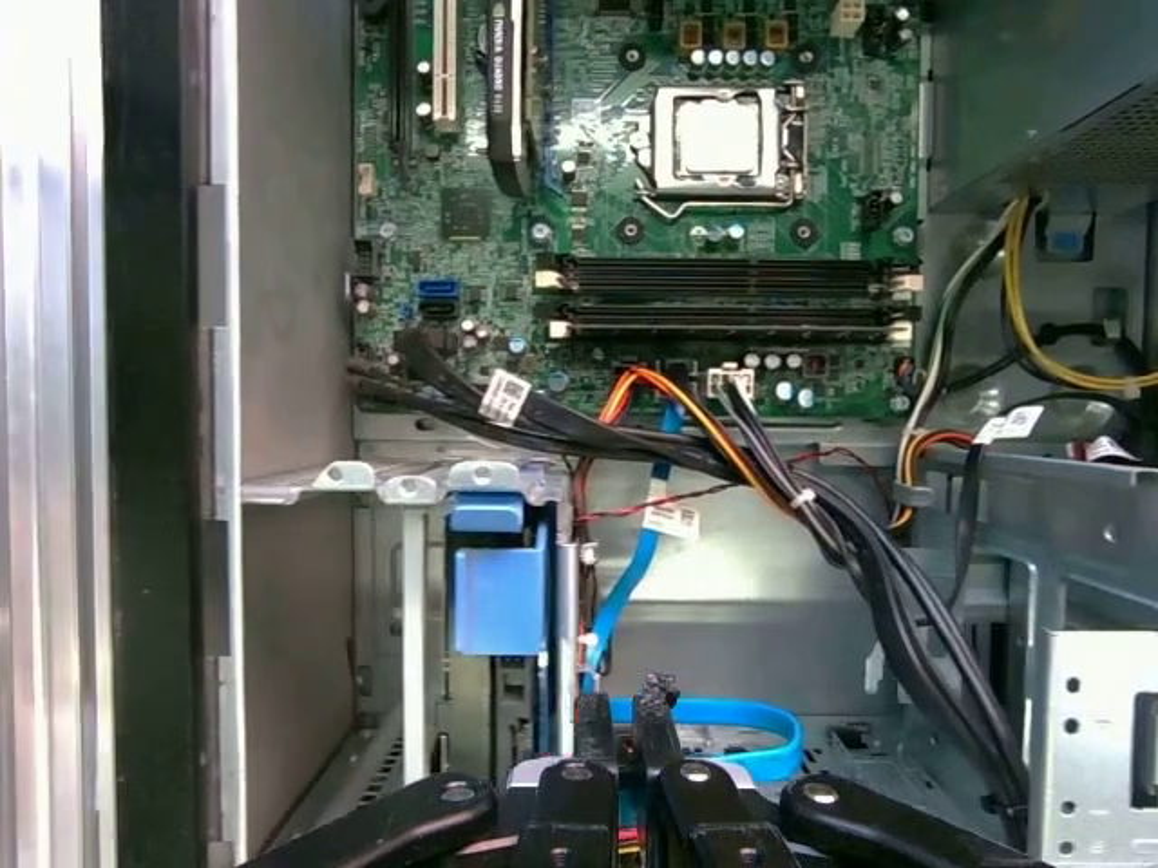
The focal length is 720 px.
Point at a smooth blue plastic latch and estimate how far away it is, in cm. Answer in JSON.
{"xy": [500, 583], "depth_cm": 17.5}
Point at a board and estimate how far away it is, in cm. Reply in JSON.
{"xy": [431, 216], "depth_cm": 30.9}
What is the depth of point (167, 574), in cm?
15.8
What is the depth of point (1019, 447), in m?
0.24
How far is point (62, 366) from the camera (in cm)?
33.1
